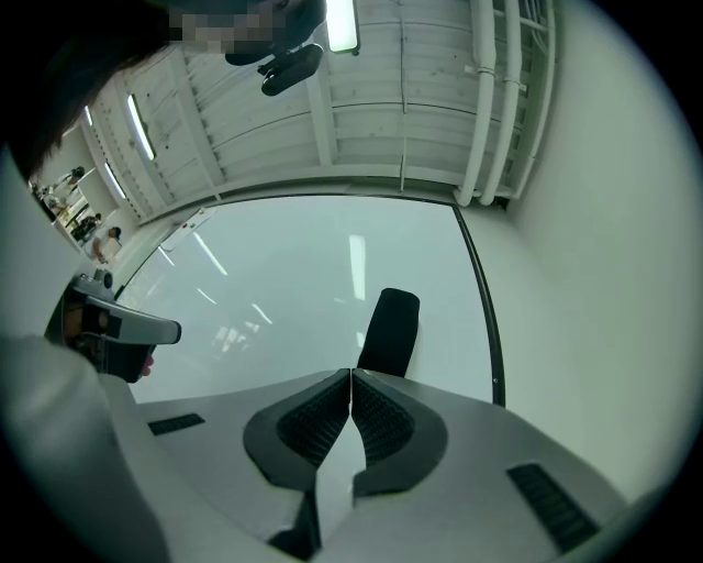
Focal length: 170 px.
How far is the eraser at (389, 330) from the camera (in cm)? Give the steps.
Actual size ≈ 5.4 cm
Endpoints: (369, 325), (416, 339)
Size in the image = sqrt((416 - 369)^2 + (339 - 325)^2) = 49 px
Depth = focal length * actual size / size in the image = 170 * 5.4 / 49 = 18.7 cm
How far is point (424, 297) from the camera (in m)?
0.239
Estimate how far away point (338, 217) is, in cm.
40.9
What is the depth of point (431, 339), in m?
0.197
